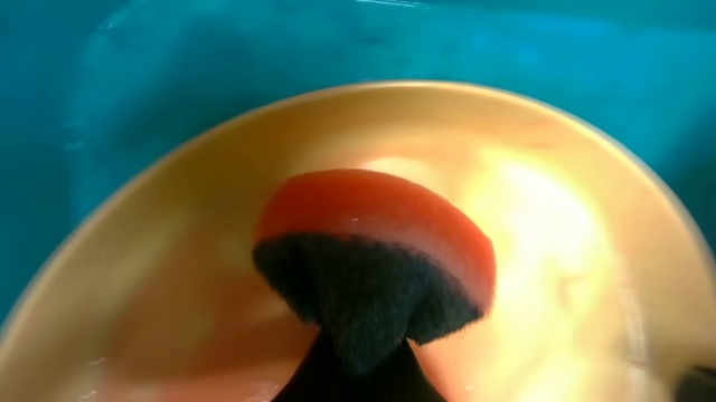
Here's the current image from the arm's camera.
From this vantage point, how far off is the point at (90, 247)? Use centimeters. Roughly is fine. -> That's 9 centimeters.
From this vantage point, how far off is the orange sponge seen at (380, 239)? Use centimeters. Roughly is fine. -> That's 9 centimeters.
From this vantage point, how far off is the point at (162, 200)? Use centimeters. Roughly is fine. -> That's 9 centimeters.
